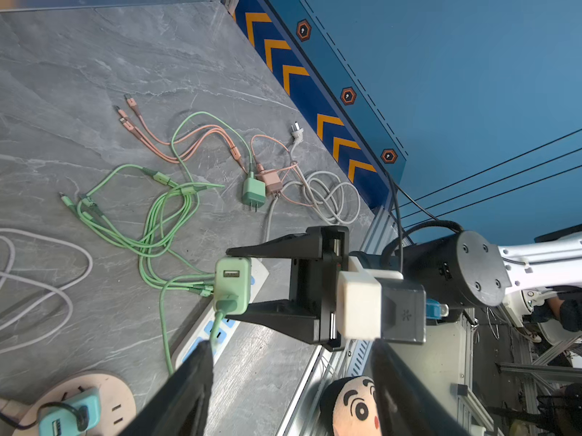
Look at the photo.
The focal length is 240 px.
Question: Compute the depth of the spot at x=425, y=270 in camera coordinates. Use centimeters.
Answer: 21.1 cm

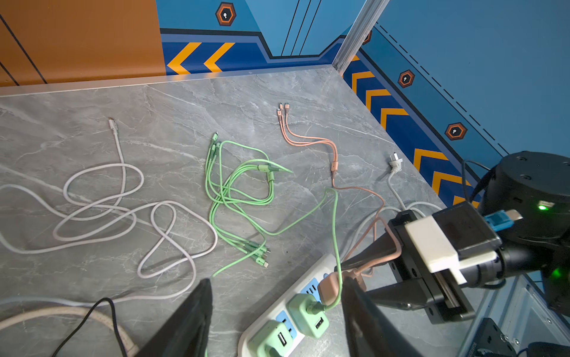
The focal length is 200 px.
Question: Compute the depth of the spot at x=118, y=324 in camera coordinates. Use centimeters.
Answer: 23.8 cm

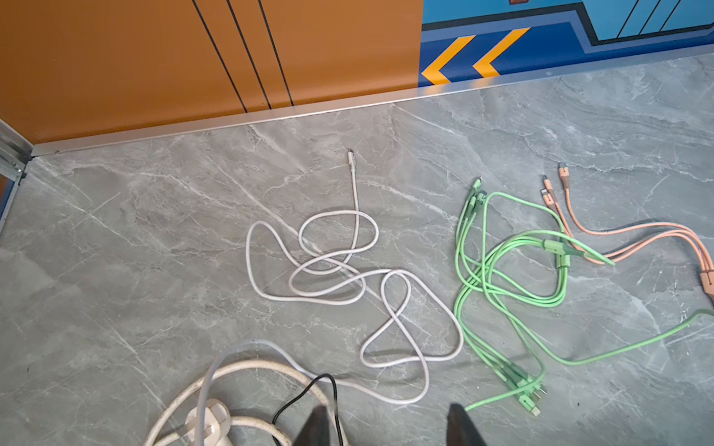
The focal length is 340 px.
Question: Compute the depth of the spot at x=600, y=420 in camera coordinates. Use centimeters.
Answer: 29.6 cm

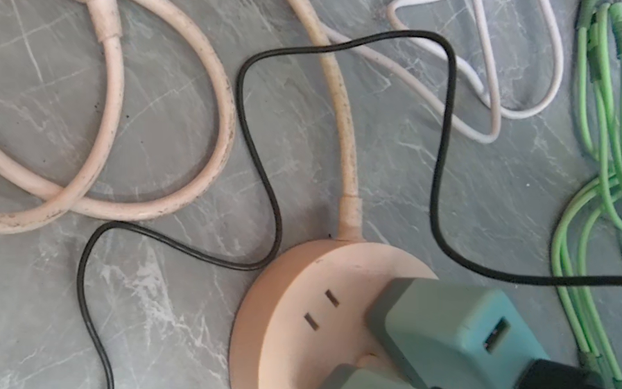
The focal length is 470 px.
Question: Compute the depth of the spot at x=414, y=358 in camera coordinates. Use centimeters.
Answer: 19.6 cm

